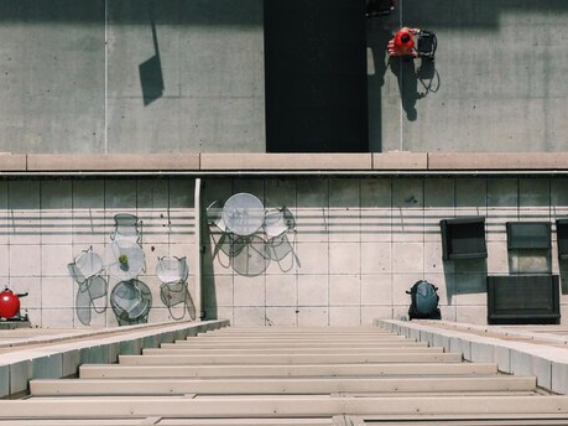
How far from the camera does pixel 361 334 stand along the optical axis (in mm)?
20796

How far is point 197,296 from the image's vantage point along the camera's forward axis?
2951 cm

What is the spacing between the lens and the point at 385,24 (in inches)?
1460

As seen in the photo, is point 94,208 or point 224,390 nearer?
point 224,390

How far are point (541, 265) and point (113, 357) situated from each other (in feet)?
62.6

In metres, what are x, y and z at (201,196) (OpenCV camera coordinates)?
(-1.99, -0.40, 30.06)

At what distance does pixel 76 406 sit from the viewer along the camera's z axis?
8.24m

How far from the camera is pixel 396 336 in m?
20.2

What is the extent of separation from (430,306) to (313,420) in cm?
2168

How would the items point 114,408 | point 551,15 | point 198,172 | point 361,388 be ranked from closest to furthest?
point 114,408
point 361,388
point 198,172
point 551,15

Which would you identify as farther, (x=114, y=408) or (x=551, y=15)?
(x=551, y=15)

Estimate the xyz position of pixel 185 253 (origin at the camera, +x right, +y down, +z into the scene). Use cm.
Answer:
(-238, 97, 3002)

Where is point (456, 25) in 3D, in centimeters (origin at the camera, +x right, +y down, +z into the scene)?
(512, -558, 3731)

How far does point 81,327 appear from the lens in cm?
2962

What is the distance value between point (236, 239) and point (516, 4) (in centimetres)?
1273

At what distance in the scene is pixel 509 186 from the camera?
1193 inches

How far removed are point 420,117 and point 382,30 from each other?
9.15ft

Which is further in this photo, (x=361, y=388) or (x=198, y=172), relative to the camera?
(x=198, y=172)

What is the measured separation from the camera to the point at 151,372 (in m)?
11.4

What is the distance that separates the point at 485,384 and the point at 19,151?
28390mm

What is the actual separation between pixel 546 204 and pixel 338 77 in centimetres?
653

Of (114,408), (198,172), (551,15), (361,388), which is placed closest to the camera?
(114,408)

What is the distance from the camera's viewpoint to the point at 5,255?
29.8 m
